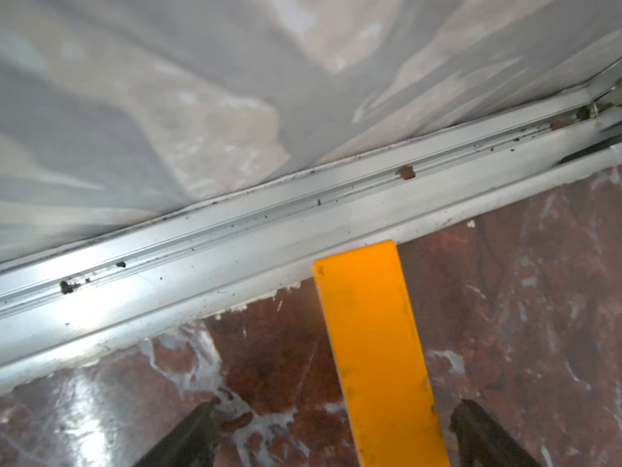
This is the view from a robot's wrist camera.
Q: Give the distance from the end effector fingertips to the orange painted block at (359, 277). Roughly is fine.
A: About 0.04 m.
